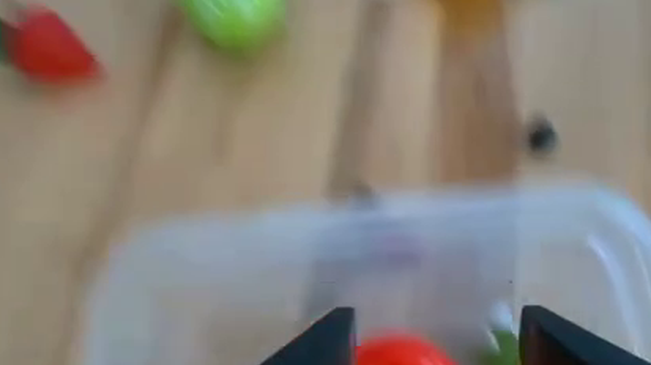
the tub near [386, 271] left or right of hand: left
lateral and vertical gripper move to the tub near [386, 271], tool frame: left: 13 mm, then down: 34 mm
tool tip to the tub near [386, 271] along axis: 106 mm
